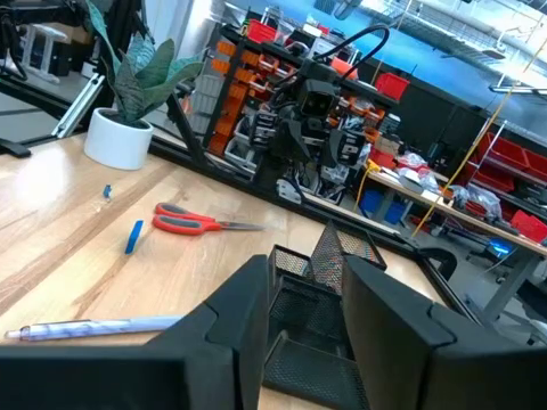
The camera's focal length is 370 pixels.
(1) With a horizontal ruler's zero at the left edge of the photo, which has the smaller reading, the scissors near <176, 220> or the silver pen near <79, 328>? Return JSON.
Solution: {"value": "the silver pen"}
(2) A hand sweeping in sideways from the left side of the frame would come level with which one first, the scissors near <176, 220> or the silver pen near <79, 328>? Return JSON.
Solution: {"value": "the silver pen"}
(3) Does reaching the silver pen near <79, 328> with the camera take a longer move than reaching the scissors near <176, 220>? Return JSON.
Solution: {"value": "no"}
